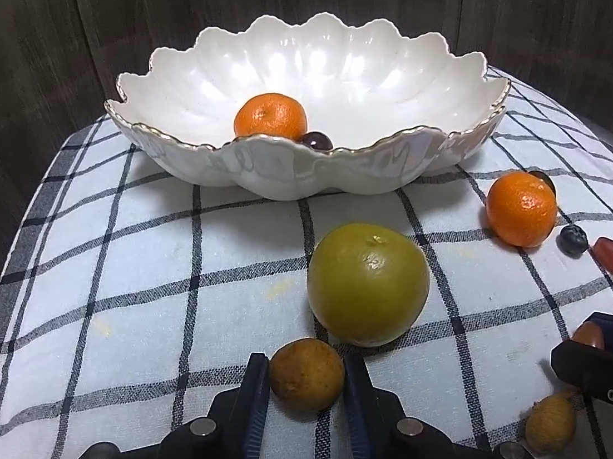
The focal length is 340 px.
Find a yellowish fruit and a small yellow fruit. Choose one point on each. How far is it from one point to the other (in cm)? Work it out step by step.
Yellowish fruit: at (369, 275), depth ≈ 11.3 cm
Small yellow fruit: at (548, 426), depth ≈ 9.4 cm
Difference in the image plane ≈ 8.9 cm
Depth difference = 11.3 - 9.4 = 1.9 cm
Distance = sqrt(difference in the image plane^2 + depth difference^2) = sqrt(8.9^2 + 1.9^2) = 9.1 cm
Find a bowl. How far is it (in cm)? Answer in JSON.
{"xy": [403, 107], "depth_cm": 25.9}
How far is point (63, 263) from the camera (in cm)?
17.6
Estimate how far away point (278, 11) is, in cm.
57.8
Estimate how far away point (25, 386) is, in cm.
12.6
